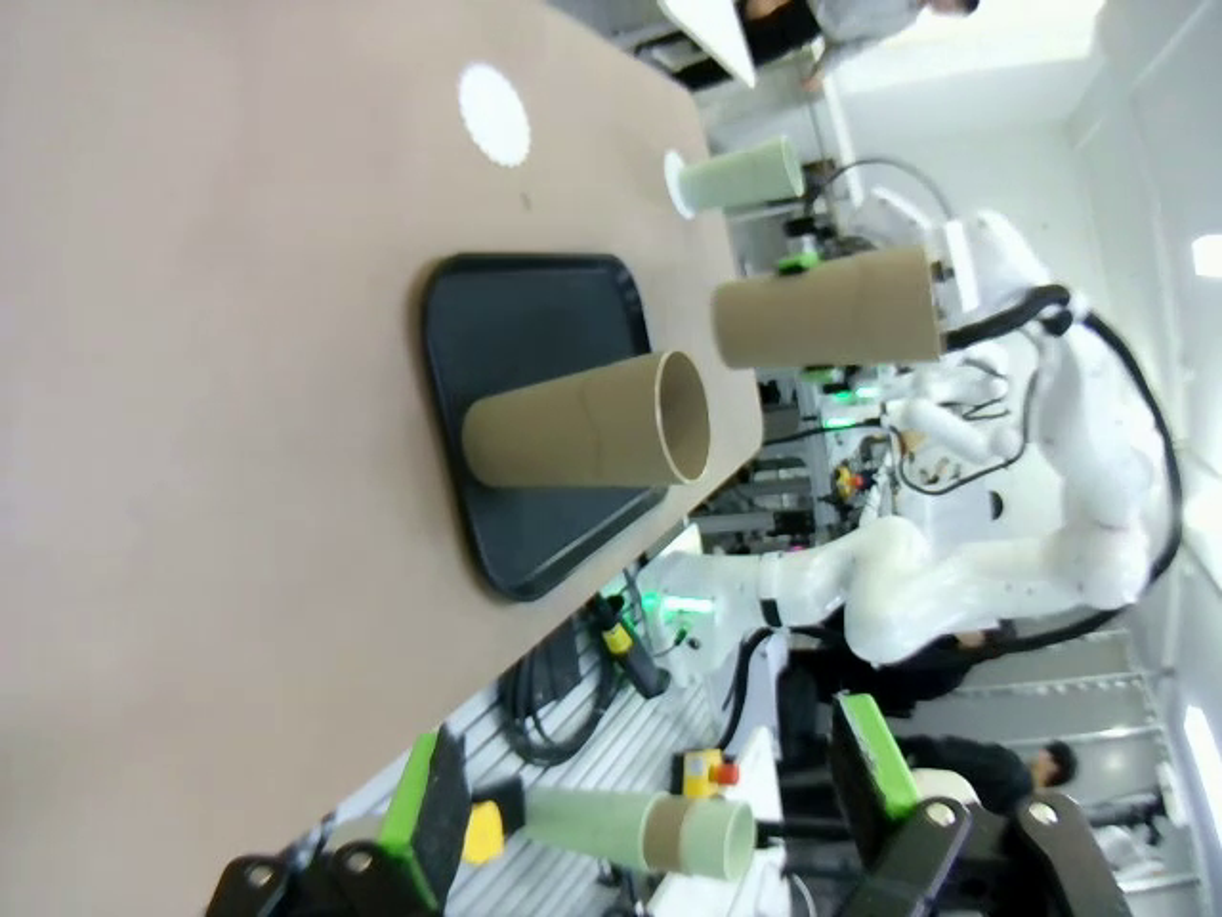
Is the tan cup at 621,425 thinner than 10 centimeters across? Yes.
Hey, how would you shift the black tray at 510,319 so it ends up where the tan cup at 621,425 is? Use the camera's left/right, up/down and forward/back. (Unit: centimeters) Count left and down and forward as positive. [-8.6, +9.4, -13.8]
